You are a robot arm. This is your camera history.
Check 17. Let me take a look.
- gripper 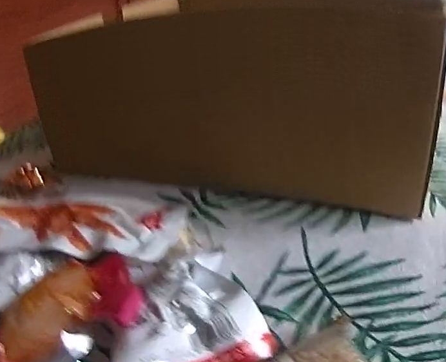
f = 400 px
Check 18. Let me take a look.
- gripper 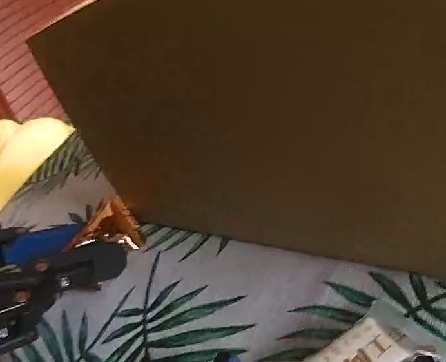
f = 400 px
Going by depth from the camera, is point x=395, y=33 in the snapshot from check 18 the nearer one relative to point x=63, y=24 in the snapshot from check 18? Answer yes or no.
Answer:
Yes
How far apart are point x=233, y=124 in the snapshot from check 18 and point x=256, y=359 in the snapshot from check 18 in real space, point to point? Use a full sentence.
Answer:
The 3D distance between point x=233, y=124 in the snapshot from check 18 and point x=256, y=359 in the snapshot from check 18 comes to 0.083 m.
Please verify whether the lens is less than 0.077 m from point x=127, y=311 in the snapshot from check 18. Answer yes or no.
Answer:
No
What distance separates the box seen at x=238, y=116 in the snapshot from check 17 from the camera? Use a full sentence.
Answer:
The range from the camera to the box seen at x=238, y=116 in the snapshot from check 17 is 0.232 m.
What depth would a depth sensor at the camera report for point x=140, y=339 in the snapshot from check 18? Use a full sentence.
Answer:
Point x=140, y=339 in the snapshot from check 18 sits 0.163 m from the camera.
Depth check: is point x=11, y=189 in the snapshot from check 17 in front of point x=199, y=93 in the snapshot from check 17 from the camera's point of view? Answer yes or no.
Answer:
No
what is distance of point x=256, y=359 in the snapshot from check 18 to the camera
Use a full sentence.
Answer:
The depth of point x=256, y=359 in the snapshot from check 18 is 0.134 m.
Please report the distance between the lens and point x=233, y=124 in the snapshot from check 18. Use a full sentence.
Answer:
The z-distance from the camera to point x=233, y=124 in the snapshot from check 18 is 0.128 m.
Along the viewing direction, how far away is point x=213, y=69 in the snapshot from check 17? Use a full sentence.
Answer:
The distance between the lens and point x=213, y=69 in the snapshot from check 17 is 0.221 m.
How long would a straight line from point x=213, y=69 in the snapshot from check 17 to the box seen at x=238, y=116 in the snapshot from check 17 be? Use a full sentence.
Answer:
A straight line from point x=213, y=69 in the snapshot from check 17 to the box seen at x=238, y=116 in the snapshot from check 17 would be 0.031 m long.
